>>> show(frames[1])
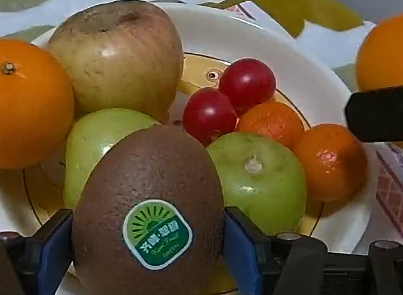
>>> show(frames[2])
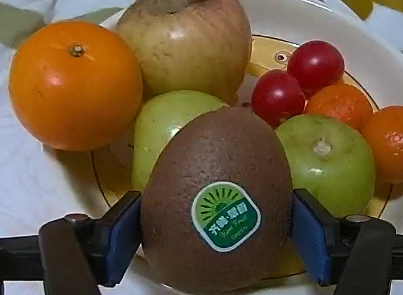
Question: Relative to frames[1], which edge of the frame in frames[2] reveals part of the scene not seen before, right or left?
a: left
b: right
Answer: a

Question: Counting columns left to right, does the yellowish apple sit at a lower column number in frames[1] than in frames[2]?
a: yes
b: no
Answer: a

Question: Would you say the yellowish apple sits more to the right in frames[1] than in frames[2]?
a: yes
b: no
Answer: b

